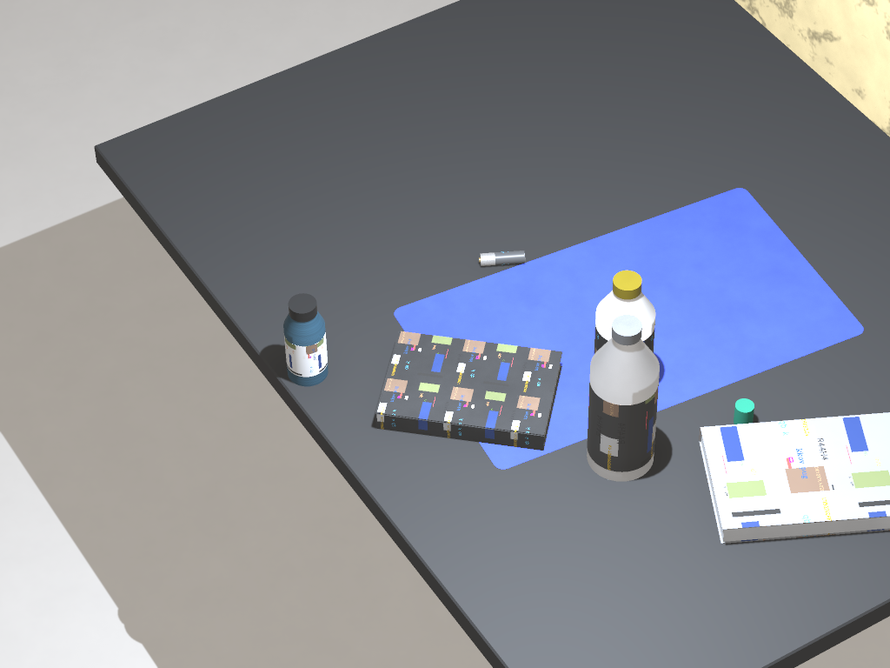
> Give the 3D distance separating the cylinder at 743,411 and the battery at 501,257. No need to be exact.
0.4 metres
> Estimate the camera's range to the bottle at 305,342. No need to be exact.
2.6 metres
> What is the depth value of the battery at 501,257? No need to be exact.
2.8 metres
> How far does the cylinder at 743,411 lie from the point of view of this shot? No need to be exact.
2.6 metres
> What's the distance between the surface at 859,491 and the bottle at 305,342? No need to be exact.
0.6 metres
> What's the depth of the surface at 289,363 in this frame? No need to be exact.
2.7 metres
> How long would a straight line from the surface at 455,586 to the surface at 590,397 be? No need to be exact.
0.2 metres
